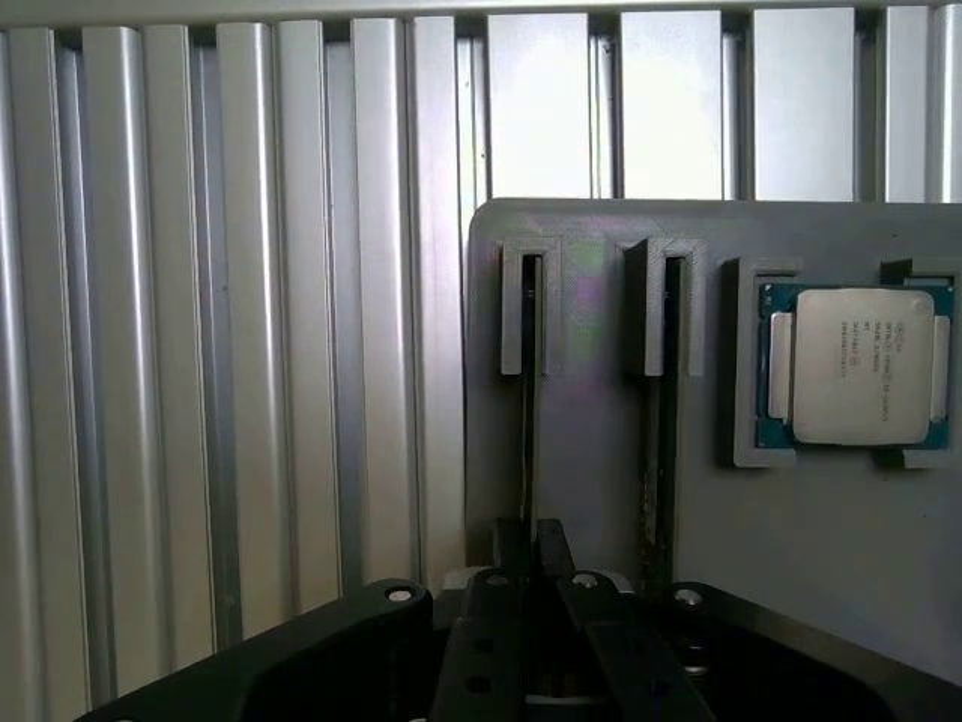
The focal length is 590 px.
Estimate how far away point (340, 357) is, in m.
0.181
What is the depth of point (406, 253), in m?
0.179
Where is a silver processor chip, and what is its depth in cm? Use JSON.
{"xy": [863, 339], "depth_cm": 15.6}
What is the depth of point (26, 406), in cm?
18.0
